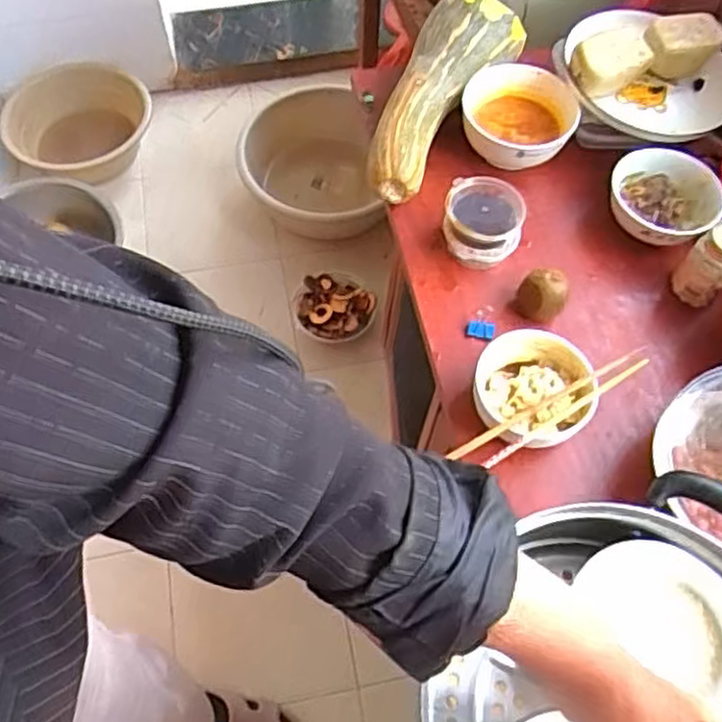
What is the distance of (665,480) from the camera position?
1.828ft

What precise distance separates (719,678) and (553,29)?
0.843m

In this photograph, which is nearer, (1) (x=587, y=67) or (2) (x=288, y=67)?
(1) (x=587, y=67)

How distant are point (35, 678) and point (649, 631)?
16.35 inches

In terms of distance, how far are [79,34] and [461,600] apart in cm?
171.4

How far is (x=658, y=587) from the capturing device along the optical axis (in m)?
0.550

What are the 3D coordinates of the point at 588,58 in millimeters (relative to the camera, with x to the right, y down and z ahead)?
(238, -317, 740)

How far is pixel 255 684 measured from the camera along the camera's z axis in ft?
3.844

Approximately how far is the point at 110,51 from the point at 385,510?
1.695 metres

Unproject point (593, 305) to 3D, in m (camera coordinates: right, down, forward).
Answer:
(0.236, -0.058, 0.736)

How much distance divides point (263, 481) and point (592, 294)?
0.561 metres

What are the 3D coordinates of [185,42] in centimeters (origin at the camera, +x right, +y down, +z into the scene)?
(-44.9, -81.2, 177.6)

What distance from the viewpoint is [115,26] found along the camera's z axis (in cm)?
160.8

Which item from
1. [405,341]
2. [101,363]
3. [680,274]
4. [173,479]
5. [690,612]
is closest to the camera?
[101,363]

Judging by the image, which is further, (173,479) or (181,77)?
(181,77)

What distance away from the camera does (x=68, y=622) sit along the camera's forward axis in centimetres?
39.1

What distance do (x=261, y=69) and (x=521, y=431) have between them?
57.59 inches

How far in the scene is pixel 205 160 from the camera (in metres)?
1.730

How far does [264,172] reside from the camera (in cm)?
169.9

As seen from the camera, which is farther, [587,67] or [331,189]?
[331,189]

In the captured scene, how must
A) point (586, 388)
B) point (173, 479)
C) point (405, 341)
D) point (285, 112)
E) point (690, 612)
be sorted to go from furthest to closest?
point (285, 112) → point (405, 341) → point (586, 388) → point (690, 612) → point (173, 479)

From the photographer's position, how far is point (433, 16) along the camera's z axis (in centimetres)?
80.4

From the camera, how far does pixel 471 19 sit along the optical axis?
77.5cm
